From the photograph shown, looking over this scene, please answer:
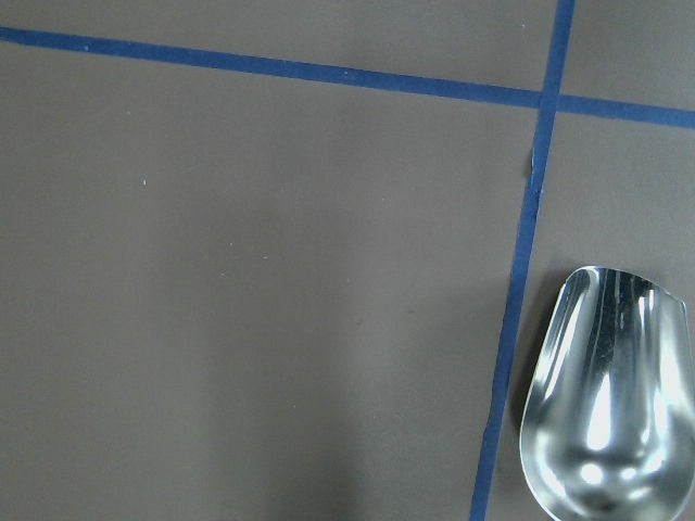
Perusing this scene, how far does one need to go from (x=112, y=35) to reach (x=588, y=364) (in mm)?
355

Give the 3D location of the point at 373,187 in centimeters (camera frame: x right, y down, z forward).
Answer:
(1.5, -4.4, 31.0)

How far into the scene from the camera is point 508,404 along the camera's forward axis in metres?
0.32

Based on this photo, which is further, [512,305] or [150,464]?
[150,464]

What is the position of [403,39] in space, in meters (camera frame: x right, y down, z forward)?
(0.033, -0.132, 0.302)

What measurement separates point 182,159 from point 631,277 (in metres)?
0.28

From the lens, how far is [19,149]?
12.66 inches

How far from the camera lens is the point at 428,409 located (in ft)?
1.05

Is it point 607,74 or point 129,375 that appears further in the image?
point 129,375

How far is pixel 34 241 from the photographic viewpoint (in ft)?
1.07

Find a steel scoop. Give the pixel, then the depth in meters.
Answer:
[608, 403], 0.301 meters

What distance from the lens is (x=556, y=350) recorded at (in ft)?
0.99

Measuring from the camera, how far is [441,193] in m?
0.31

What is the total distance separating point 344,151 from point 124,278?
0.16 m

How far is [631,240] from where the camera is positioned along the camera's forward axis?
0.30 metres

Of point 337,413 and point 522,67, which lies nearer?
point 522,67

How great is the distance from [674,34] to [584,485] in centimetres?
27.4

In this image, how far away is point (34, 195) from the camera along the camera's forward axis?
0.32 m
